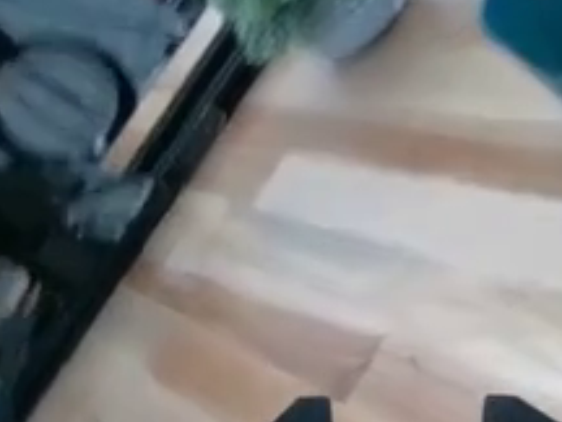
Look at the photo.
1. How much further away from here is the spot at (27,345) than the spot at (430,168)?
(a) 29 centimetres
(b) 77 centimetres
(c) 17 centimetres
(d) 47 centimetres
c
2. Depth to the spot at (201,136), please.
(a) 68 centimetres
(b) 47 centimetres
a
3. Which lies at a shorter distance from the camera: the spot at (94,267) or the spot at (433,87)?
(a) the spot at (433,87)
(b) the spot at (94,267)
a
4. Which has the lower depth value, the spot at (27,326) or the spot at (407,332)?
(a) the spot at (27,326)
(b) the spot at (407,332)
b
